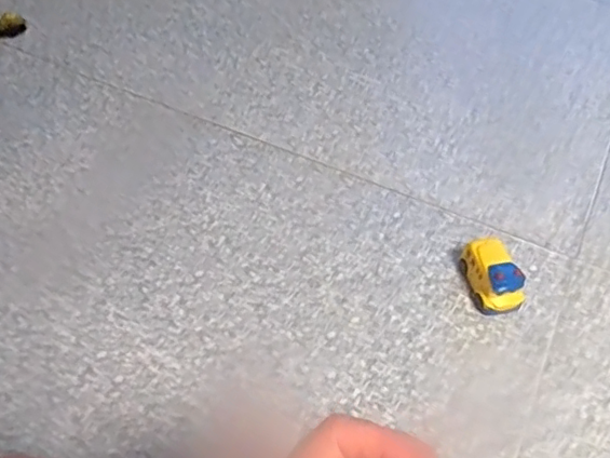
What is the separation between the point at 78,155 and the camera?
3.086 feet

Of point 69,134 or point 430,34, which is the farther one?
point 430,34

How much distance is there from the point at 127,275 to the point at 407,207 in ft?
1.316

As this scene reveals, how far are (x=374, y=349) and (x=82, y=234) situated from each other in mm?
423

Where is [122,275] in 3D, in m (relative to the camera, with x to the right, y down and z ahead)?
(-0.238, 0.061, 0.789)

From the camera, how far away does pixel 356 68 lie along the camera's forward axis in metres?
1.101

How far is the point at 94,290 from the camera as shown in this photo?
773 millimetres

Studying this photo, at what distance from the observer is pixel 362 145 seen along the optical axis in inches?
38.27

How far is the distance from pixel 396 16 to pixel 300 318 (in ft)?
2.395

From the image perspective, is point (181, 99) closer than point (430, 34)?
Yes

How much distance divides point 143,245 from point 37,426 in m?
0.265

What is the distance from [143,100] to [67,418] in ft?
1.882

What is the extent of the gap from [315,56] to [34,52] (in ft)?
1.739

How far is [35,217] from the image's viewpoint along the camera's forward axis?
865 mm

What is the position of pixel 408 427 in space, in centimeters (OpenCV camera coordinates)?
(11.3, 21.7, 67.5)

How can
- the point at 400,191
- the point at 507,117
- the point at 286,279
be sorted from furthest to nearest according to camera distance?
1. the point at 507,117
2. the point at 400,191
3. the point at 286,279

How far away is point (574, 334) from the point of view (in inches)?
30.08

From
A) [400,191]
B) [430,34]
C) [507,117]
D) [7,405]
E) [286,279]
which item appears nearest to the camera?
[7,405]

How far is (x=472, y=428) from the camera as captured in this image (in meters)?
0.678

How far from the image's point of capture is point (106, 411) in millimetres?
673

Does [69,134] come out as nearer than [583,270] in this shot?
No

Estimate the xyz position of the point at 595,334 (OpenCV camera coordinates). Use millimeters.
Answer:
(354, 129, 764)

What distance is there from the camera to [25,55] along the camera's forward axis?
3.679 ft
